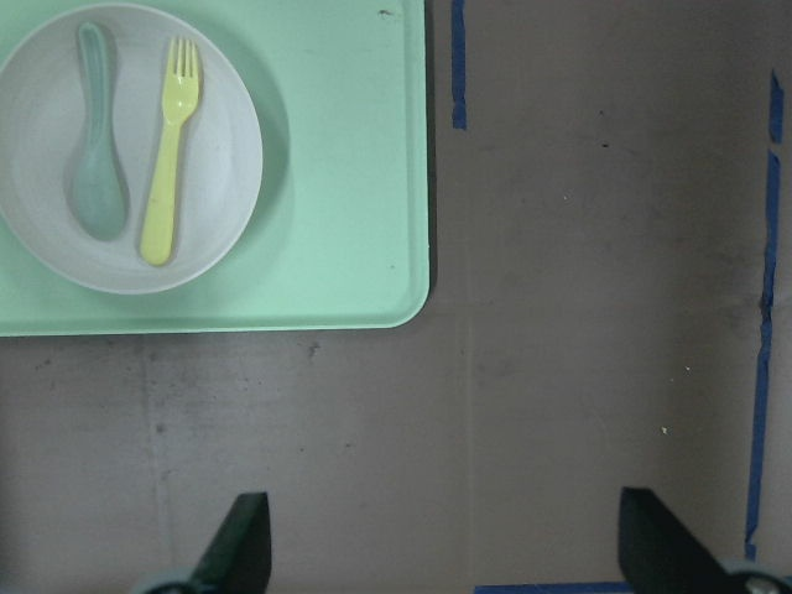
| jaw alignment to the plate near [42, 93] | 10.7 in left / 7.1 in up |
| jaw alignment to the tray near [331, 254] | 2.6 in left / 2.5 in up |
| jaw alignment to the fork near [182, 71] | 6.7 in left / 7.6 in up |
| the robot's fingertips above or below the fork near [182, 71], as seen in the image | below |
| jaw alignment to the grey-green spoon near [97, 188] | 9.4 in left / 4.4 in up |
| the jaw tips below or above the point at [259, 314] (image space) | below |
